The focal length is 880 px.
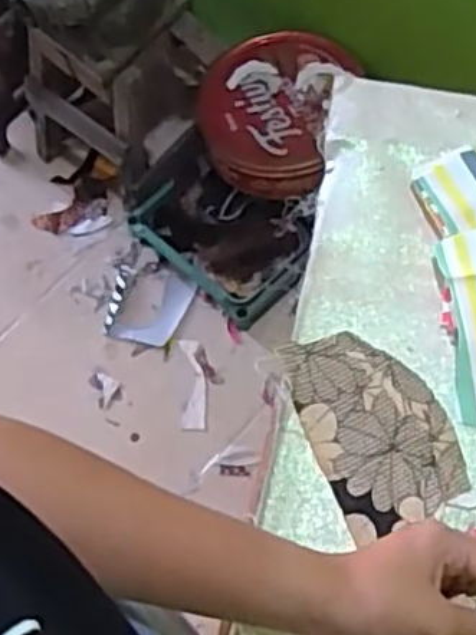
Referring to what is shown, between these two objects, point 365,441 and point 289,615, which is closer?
point 289,615

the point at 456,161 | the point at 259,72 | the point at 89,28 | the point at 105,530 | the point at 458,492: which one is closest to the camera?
the point at 105,530

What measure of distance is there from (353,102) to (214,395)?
2.572 ft

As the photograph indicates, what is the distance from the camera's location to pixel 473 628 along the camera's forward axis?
44.6 cm

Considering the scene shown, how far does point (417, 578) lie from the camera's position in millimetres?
437

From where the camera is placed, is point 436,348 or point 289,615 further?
point 436,348

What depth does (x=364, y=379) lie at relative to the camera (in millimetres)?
561

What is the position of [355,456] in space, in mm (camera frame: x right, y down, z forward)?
(72, 84, 539)

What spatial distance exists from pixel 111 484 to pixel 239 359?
0.977 metres

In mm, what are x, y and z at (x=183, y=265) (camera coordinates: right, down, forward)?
(-87, -85, 1420)

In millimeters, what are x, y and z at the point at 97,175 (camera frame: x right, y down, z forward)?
(-242, -246, 1531)

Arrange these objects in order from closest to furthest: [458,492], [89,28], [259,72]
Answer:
1. [458,492]
2. [89,28]
3. [259,72]

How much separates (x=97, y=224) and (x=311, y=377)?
99.1 centimetres

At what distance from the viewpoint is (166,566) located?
0.411 metres

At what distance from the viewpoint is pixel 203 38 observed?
132.6 centimetres

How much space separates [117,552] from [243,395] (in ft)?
3.130

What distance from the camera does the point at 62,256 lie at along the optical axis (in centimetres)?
148.6

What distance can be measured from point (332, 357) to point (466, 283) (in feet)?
0.321

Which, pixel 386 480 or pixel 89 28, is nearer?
pixel 386 480

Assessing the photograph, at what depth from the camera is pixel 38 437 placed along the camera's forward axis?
1.321 feet

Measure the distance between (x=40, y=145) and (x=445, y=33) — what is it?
0.738 metres

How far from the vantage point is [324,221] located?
2.043 ft

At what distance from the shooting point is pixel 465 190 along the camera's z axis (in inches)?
23.17
